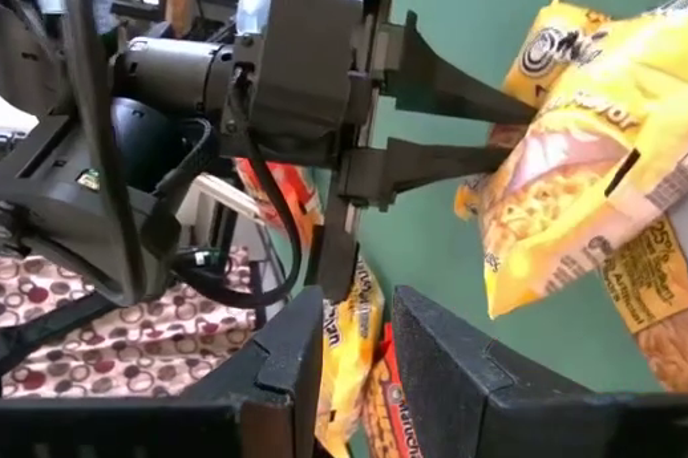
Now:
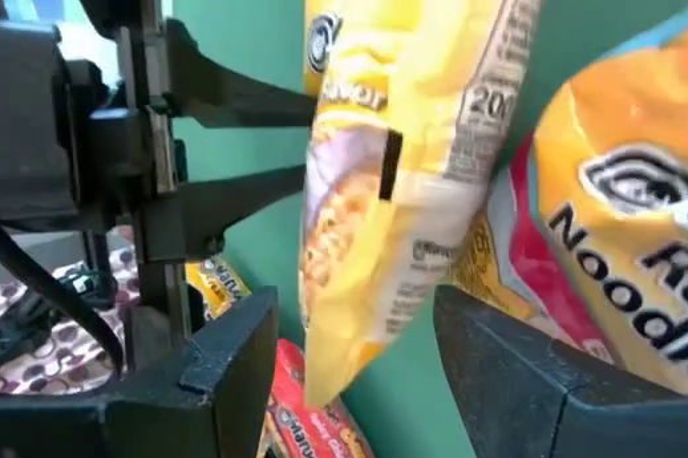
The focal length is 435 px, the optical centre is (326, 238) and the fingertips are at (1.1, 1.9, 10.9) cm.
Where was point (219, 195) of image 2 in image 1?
[417, 156]
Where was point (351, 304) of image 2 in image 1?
[534, 255]
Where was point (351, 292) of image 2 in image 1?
[539, 247]
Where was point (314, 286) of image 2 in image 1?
[507, 233]
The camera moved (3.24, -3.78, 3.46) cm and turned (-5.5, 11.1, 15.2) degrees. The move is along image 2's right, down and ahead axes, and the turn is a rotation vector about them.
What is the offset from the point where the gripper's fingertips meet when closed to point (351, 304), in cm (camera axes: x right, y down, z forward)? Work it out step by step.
Same point in image 1: (534, 255)
Lens distortion: small
Corrected for the turn = (534, 255) rotated by (5.5, -11.1, -15.2) degrees = (432, 173)
Shift in y = 173 - 304 = -131 px
Pixels from centre = 173 - 238 = -65 px
Depth = (focal length * move down - pixels from centre * move ahead) / shift = (435 * (-3.78) - (-65) * 3.46) / (-131) = (-1644.3 - (-224.9)) / (-131) = -1419.4 / (-131) = 10.8 cm
Right of the camera = (x - centre x) * depth / focal length = (351 - 326) * 10.8 / 435 = 0.6 cm
Down from the camera = (y - centre y) * depth / focal length = (304 - 238) * 10.8 / 435 = 1.6 cm
Offset = (right, down, depth) - fingertips = (0.6, 1.6, 10.8) - (1.1, 1.9, 10.9) = (-0.5, -0.3, -0.1) cm
Between the fingers? yes
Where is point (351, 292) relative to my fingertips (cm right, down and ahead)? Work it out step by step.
Same point in image 1: (539, 247)
Lens distortion: small
Corrected for the turn = (539, 247) rotated by (5.5, -11.1, -15.2) degrees = (435, 164)
Shift in y = 164 - 292 = -128 px
Pixels from centre = 164 - 238 = -74 px
Depth = (focal length * move down - pixels from centre * move ahead) / shift = (435 * (-3.78) - (-74) * 3.46) / (-128) = (-1644.3 - (-256.04)) / (-128) = -1388.26 / (-128) = 10.8 cm
Right of the camera = (x - centre x) * depth / focal length = (351 - 326) * 10.8 / 435 = 0.6 cm
Down from the camera = (y - centre y) * depth / focal length = (292 - 238) * 10.8 / 435 = 1.3 cm
Offset = (right, down, depth) - fingertips = (0.6, 1.3, 10.8) - (1.1, 1.9, 10.9) = (-0.5, -0.6, -0.1) cm
Between the fingers? yes
